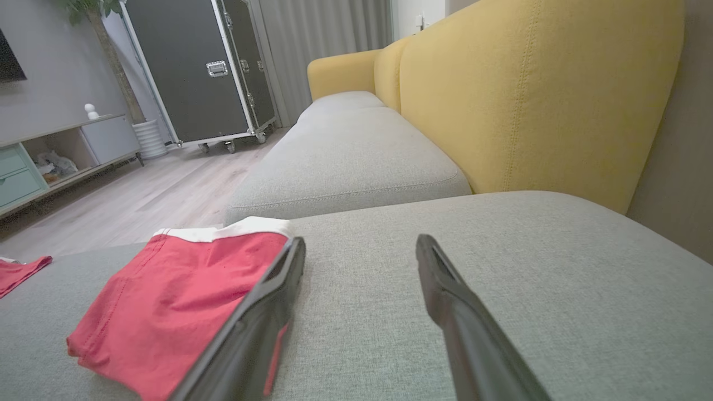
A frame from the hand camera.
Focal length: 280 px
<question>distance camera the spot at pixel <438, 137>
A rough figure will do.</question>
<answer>84 cm.</answer>
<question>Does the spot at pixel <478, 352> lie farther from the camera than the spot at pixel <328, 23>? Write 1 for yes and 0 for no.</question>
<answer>0</answer>
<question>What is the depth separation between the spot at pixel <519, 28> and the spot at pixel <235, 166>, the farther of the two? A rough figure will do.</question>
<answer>166 cm.</answer>
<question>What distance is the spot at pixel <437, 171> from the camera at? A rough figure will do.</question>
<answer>60 cm.</answer>
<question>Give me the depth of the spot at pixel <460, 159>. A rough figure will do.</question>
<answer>67 cm.</answer>
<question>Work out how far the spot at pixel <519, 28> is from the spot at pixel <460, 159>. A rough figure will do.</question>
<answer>29 cm.</answer>
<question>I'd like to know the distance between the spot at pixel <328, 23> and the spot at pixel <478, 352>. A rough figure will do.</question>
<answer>367 cm.</answer>
